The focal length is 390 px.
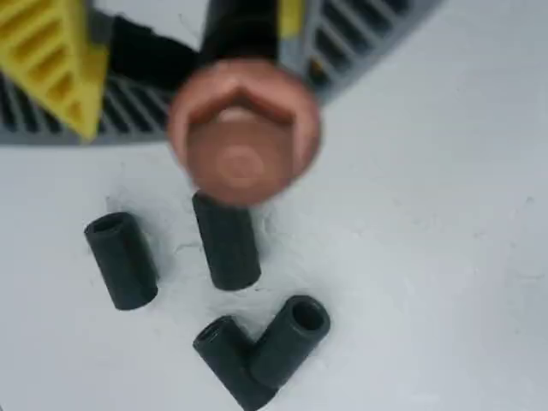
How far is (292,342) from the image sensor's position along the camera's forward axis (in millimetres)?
205

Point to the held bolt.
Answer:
(244,141)

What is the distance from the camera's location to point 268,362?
207 mm
